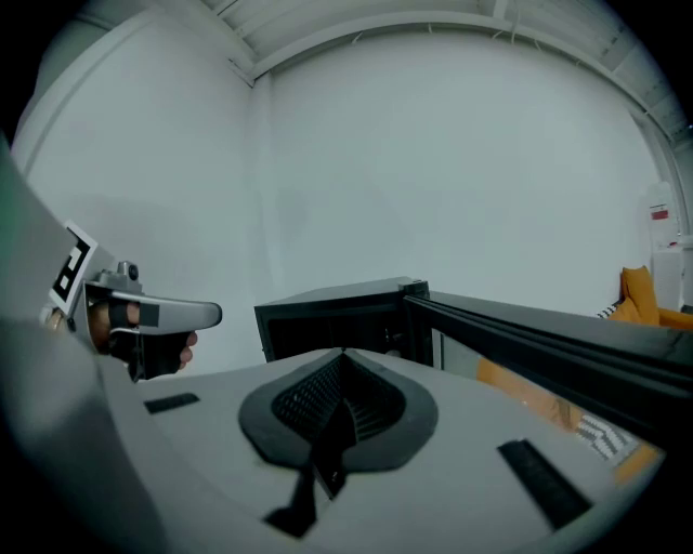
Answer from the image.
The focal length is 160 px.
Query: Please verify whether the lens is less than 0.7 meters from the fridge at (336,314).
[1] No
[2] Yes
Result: [2]
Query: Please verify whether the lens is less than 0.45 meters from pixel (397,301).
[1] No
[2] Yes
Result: [2]
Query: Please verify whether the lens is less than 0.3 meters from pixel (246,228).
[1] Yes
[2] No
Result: [2]
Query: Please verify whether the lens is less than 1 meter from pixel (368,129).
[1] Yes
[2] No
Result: [1]
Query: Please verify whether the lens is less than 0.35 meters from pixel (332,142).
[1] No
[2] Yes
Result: [1]
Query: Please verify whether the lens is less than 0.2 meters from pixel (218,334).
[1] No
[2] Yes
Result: [1]
